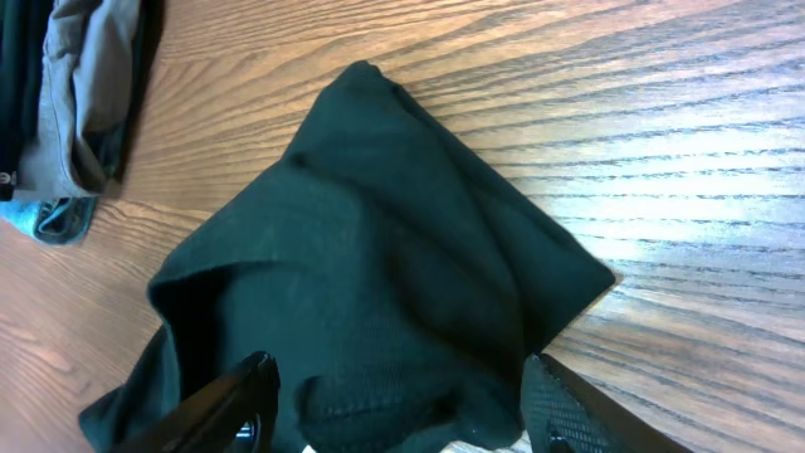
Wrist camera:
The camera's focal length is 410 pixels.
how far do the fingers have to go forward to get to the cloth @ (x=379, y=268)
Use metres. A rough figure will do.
0.07 m

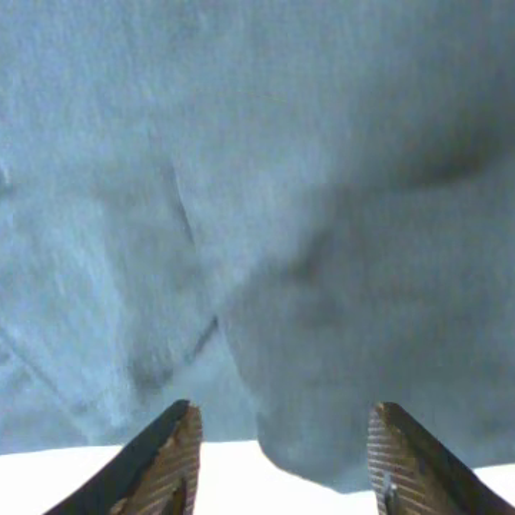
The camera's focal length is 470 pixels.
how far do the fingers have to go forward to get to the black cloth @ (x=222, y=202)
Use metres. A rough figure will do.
0.12 m

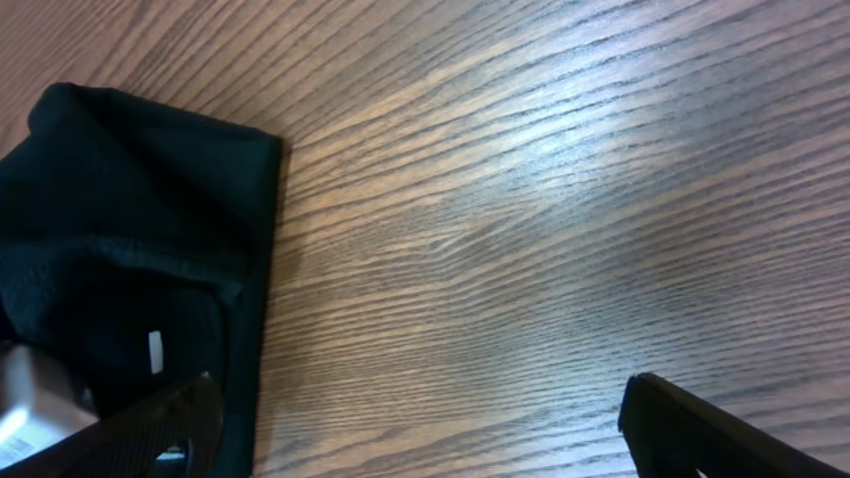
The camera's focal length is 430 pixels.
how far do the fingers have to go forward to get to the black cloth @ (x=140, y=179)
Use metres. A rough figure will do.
0.13 m

